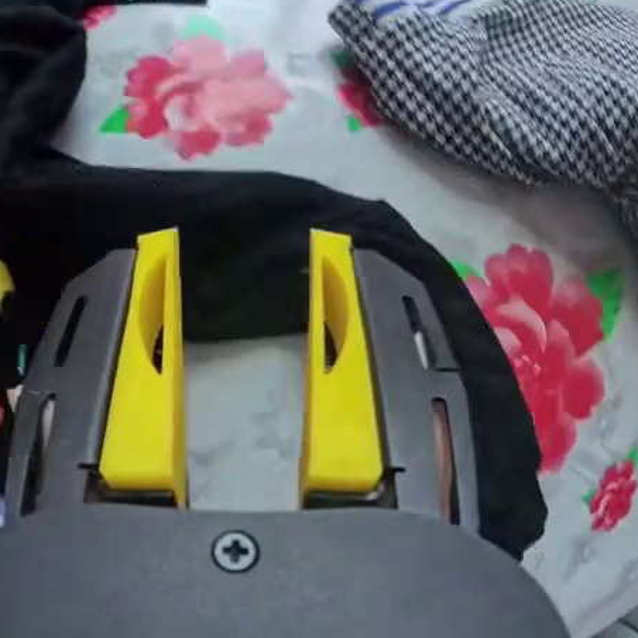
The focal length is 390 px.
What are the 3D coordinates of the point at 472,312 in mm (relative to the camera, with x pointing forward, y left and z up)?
(268, -105, 2)

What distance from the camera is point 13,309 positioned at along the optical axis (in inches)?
7.85

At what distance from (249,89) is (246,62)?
2.9 cm

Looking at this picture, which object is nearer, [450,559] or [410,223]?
[450,559]

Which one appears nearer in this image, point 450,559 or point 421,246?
point 450,559

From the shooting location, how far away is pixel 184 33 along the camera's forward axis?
0.259 metres

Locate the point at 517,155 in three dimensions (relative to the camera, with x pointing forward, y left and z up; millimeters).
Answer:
(272, -157, 114)

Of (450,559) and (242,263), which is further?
(242,263)

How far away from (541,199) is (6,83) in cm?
45.0

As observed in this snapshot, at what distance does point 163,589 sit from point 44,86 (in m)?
0.315

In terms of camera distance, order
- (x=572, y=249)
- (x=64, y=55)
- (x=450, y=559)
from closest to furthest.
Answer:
1. (x=450, y=559)
2. (x=64, y=55)
3. (x=572, y=249)

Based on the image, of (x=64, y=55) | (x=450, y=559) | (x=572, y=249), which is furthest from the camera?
(x=572, y=249)

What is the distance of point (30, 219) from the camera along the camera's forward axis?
0.190 metres

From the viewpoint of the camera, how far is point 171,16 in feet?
0.848

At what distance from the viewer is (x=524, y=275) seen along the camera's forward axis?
298mm

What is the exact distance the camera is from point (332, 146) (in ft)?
0.900

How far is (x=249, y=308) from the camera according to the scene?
239 millimetres

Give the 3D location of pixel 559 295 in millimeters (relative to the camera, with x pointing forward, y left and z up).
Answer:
(304, -200, 11)

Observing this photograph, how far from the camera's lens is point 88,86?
0.237 m

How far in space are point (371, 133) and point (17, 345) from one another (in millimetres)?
293

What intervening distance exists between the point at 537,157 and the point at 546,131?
0.077ft

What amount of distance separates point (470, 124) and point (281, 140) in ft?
0.452

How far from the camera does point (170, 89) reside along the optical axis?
0.252 meters
